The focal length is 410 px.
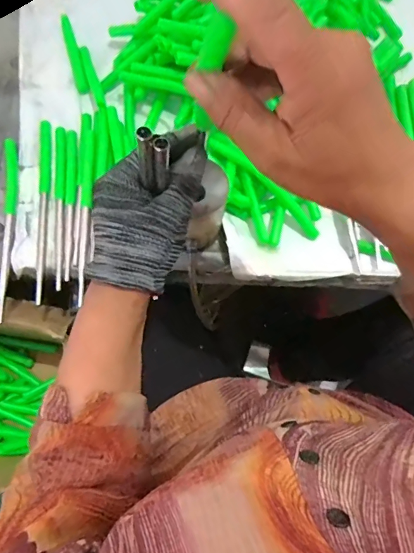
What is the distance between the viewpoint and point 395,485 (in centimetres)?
24.6

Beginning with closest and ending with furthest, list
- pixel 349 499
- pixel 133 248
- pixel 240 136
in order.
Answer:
pixel 240 136, pixel 349 499, pixel 133 248

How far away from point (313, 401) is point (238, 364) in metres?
0.622

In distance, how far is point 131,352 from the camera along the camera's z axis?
309mm

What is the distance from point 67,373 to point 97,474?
0.072 meters

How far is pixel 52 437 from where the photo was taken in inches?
11.21

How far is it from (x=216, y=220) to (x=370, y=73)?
27.6 centimetres

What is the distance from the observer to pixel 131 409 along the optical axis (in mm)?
311

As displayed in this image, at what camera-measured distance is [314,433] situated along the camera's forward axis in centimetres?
29.5

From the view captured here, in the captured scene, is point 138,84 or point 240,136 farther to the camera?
point 138,84

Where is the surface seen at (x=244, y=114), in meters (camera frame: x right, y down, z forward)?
(0.019, -0.082, 0.209)

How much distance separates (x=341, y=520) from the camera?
225mm

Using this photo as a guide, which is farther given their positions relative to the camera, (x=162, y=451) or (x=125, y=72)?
(x=125, y=72)

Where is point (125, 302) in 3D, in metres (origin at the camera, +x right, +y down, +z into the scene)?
(-0.059, 0.019, 0.300)

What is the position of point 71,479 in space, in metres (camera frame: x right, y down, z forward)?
(-0.090, 0.134, 0.276)

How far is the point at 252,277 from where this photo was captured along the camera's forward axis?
1.548 feet

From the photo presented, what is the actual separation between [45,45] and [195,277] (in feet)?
1.266

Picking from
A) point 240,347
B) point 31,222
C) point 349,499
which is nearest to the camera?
point 349,499

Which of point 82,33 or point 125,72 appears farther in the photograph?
point 82,33

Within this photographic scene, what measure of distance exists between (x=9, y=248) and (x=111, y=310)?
0.851 feet

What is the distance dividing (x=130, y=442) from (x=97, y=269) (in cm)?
13.2

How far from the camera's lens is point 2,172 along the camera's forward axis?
1.757ft

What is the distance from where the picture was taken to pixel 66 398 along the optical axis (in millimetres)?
292
